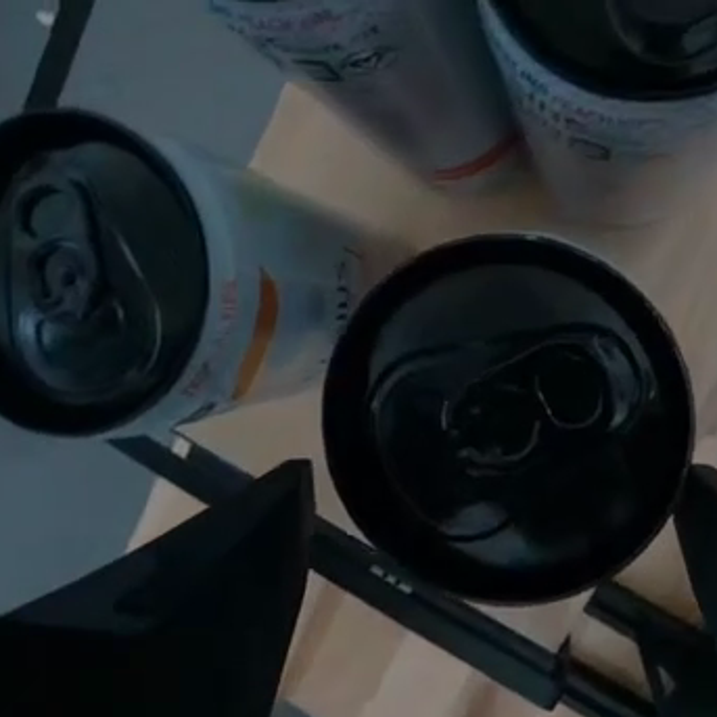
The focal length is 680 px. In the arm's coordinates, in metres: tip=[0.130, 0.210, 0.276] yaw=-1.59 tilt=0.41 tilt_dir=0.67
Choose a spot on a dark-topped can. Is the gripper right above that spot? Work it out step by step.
Dark-topped can: at (506, 419)
Where the gripper would land: (514, 501)
Offset right in the picture ≈ 0.000 m
Offset up in the picture ≈ 0.013 m
Picture right, in the arm's axes = (cos(yaw), sin(yaw)) = (cos(-1.59), sin(-1.59)) = (-0.019, -1.000)
Picture up, in the arm's axes = (-sin(yaw), cos(yaw)) = (1.000, -0.019)
Move = offset right × picture right + offset up × picture up = 0.000 × (-0.019, -1.000) + 0.013 × (1.000, -0.019) = (0.013, 0.000) m
Target = tip + move = (0.130, 0.210) + (0.013, 0.000) = (0.143, 0.210) m
Distance to move = √(0.013² + 0.000²) = 0.013 m
Lined up (within 0.02 m)? 0.013 < 0.02, so yes
